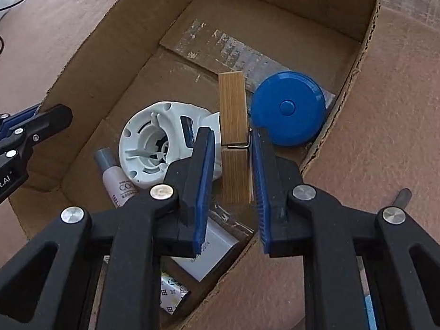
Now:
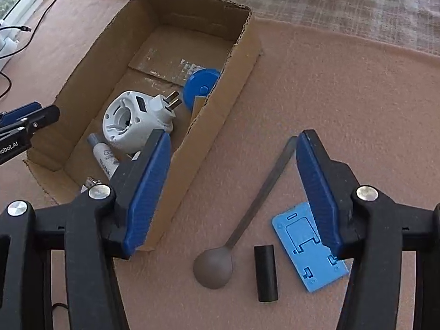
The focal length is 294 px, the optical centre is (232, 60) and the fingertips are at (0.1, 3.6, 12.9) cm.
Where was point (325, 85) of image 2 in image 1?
out of view
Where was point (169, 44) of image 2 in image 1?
[223, 17]
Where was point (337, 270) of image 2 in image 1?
out of view
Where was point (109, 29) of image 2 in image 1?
out of view
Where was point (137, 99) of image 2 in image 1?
[182, 120]
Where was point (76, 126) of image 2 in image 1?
[80, 128]
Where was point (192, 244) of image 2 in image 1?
[246, 321]
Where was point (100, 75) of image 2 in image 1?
[118, 54]
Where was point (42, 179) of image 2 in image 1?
[24, 210]
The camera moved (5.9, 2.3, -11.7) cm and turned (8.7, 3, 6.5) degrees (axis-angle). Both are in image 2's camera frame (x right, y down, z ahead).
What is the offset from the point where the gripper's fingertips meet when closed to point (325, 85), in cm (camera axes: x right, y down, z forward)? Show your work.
Same point in image 1: out of view, so can't triangulate
Depth ≈ 28.9 cm
Right of the camera ≈ 9.5 cm
Down from the camera ≈ 2.5 cm
Offset = (right, down, depth) − fingertips = (9.5, 2.5, 28.9) − (0.1, 3.6, 12.9) = (9.4, -1.1, 16.0) cm
Between the fingers? no
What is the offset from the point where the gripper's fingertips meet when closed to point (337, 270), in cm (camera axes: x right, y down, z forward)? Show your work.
Same point in image 1: out of view, so can't triangulate
Depth ≈ 17.9 cm
Right of the camera ≈ 8.3 cm
Down from the camera ≈ 16.7 cm
Offset = (right, down, depth) − fingertips = (8.3, 16.7, 17.9) − (0.1, 3.6, 12.9) = (8.2, 13.1, 5.0) cm
Between the fingers? no
